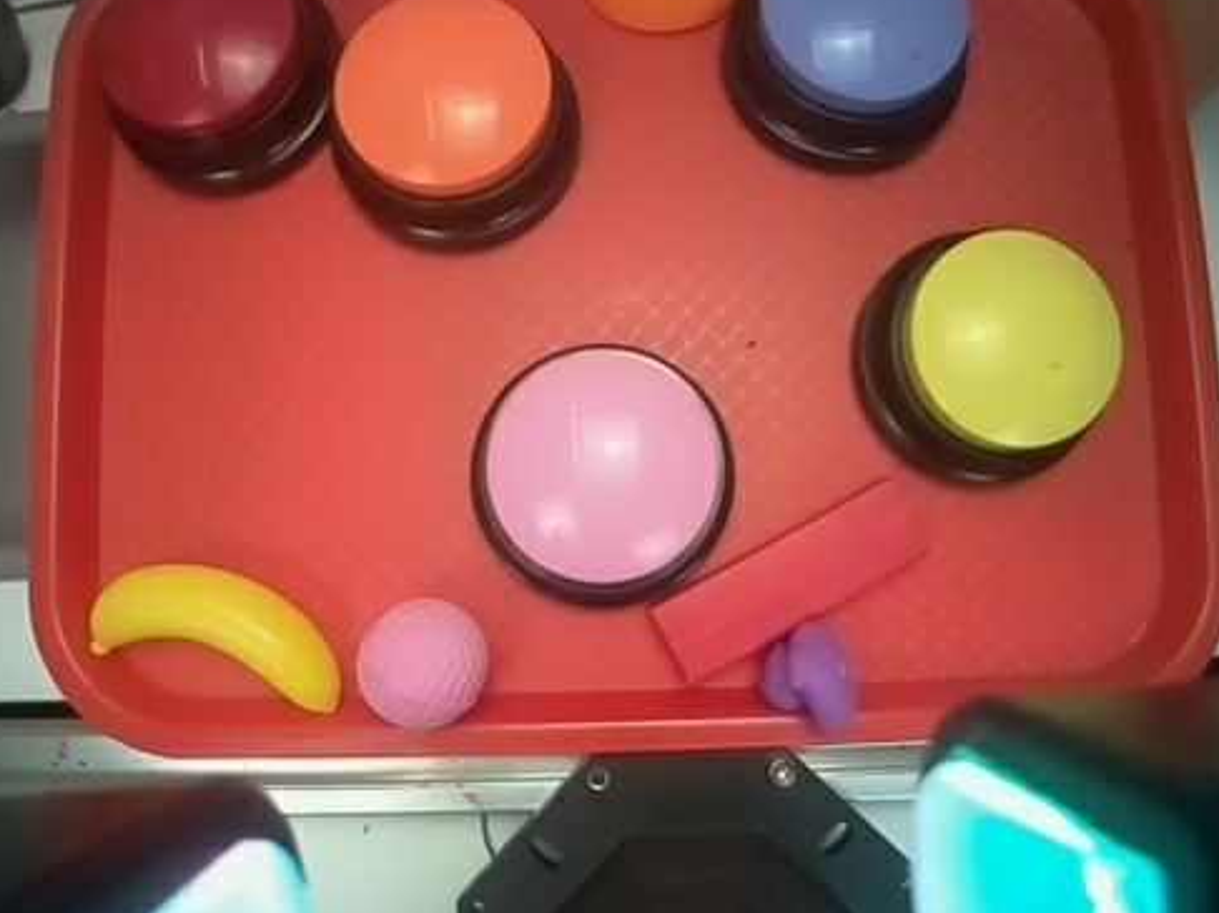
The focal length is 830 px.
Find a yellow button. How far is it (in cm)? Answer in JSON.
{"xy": [1012, 334], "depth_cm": 25.3}
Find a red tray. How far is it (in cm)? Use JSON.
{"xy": [267, 377], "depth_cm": 28.7}
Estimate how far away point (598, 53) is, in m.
0.30
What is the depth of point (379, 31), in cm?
26.6
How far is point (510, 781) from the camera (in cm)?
28.0
